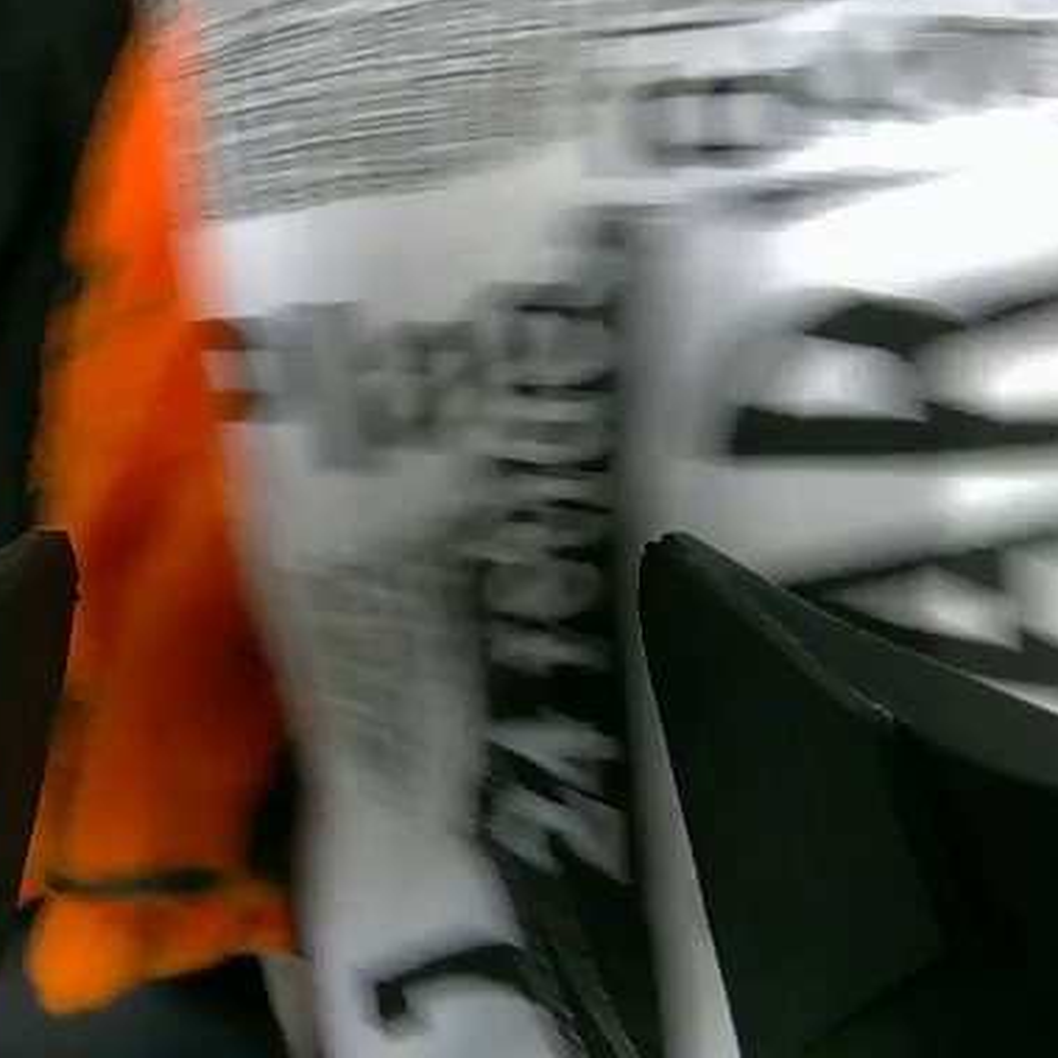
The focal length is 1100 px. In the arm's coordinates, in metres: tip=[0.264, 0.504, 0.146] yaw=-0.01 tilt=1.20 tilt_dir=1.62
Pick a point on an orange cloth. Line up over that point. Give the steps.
Orange cloth: at (149, 559)
Going straight down, the gripper lands at: (368, 573)
Error right in the picture ≈ -0.035 m
Error up in the picture ≈ 0.006 m
Picture right, in the arm's axes = (cos(yaw), sin(yaw)) = (cos(-0.01), sin(-0.01)) = (1.000, -0.010)
Picture up, in the arm's axes = (-sin(yaw), cos(yaw)) = (0.010, 1.000)
Move = error right · picture right + error up · picture up = -0.035 · (1.000, -0.010) + 0.006 · (0.010, 1.000) = (-0.035, 0.006) m
Goal = tip + move = (0.264, 0.504) + (-0.035, 0.006) = (0.229, 0.510) m
Length of the move = √((-0.035)² + 0.006²) = 0.036 m
Already lined up (within 0.02 m)? 0.036 ≥ 0.02, so no
